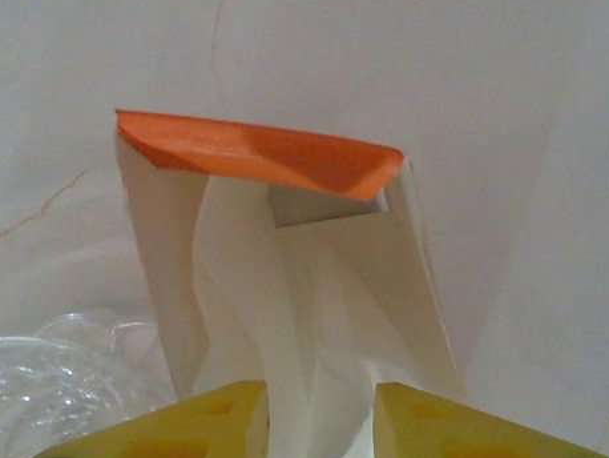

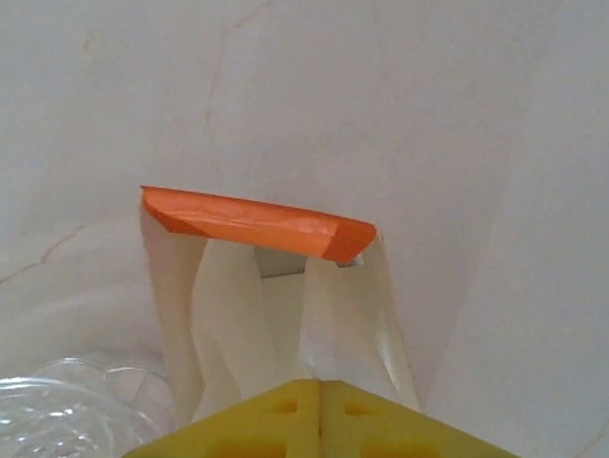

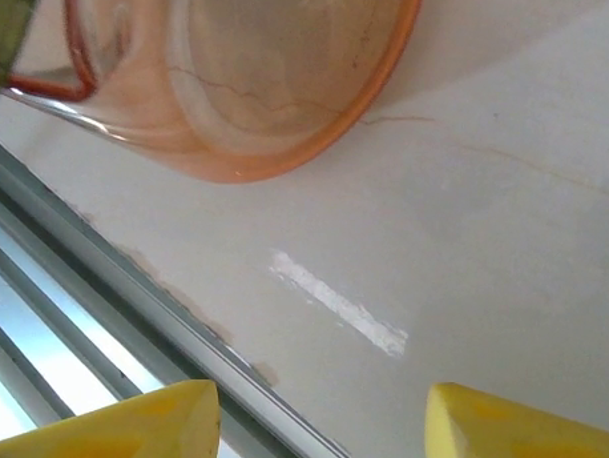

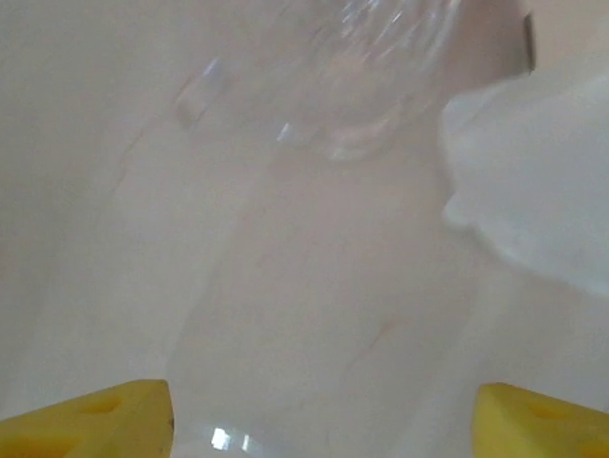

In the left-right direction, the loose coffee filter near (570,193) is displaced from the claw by 11.4 cm to the right.
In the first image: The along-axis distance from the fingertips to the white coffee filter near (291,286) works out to 11.7 cm.
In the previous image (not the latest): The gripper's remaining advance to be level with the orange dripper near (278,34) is 8.5 cm.
